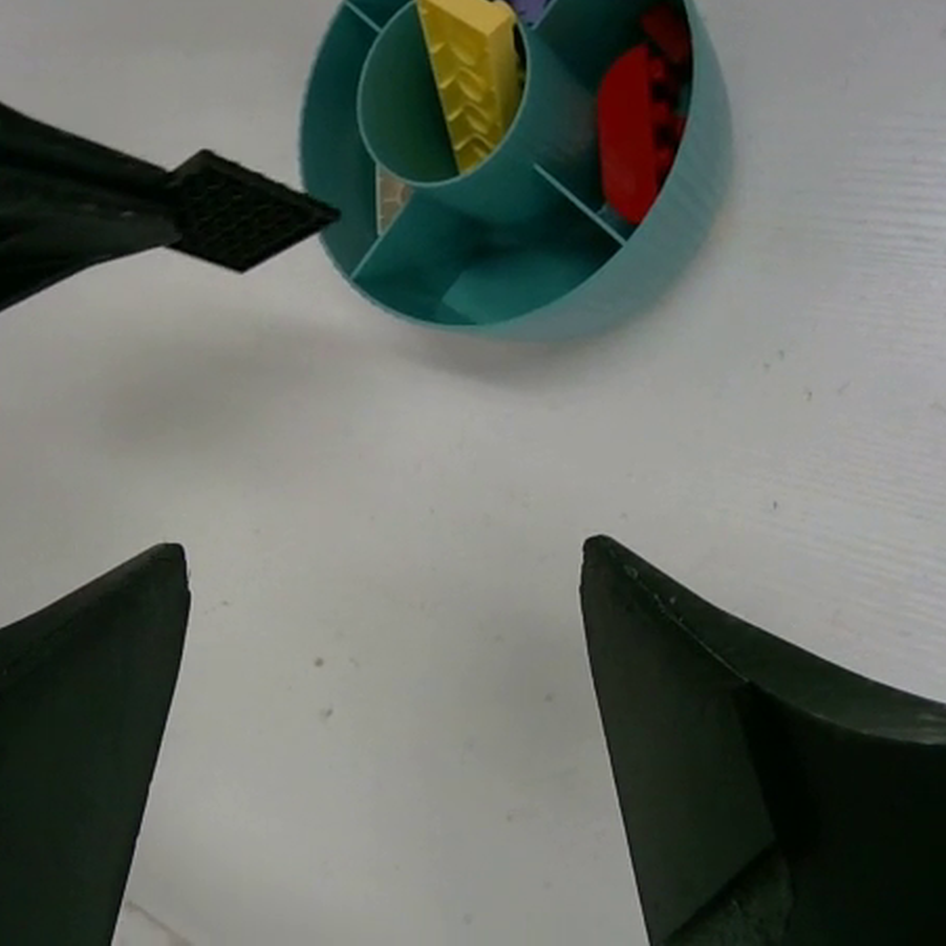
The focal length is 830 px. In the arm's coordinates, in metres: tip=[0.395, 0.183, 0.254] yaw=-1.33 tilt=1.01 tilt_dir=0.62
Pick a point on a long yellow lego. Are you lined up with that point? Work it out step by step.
Long yellow lego: at (466, 28)
Going straight down, the gripper lands at: (681, 508)
Error right in the picture ≈ -0.025 m
Error up in the picture ≈ 0.144 m
Picture right, in the arm's axes = (cos(yaw), sin(yaw)) = (cos(-1.33), sin(-1.33)) = (0.238, -0.971)
Picture up, in the arm's axes = (-sin(yaw), cos(yaw)) = (0.971, 0.238)
Move = error right × picture right + error up × picture up = -0.025 × (0.238, -0.971) + 0.144 × (0.971, 0.238) = (0.134, 0.059) m
New position = tip + move = (0.395, 0.183) + (0.134, 0.059) = (0.529, 0.242) m
Distance to move = √(0.134² + 0.059²) = 0.146 m
Lined up (within 0.02 m)? 0.146 ≥ 0.02, so no
